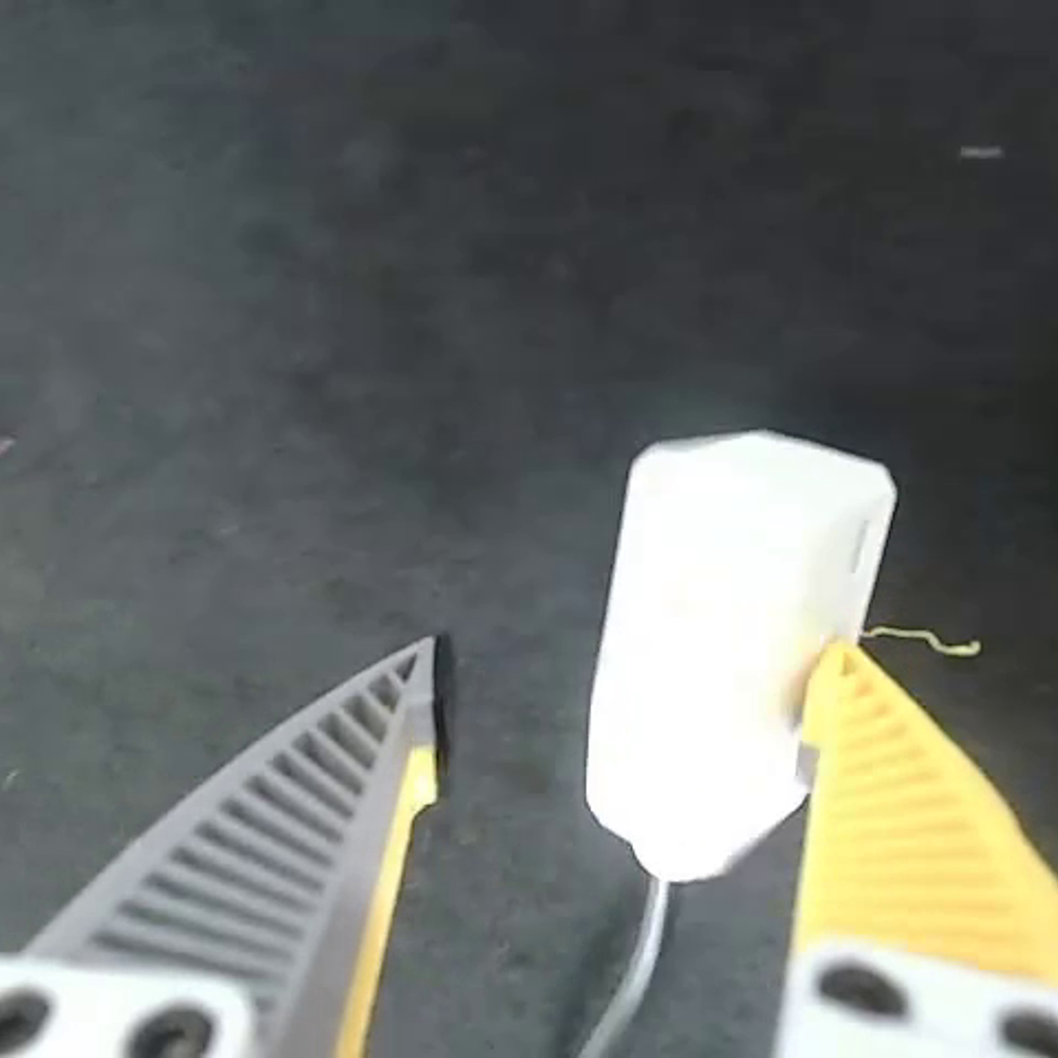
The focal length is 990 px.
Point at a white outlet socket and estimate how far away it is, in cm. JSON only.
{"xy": [732, 627], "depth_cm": 12.4}
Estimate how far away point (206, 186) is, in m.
0.17
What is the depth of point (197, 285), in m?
0.18
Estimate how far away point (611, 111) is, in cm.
14.6
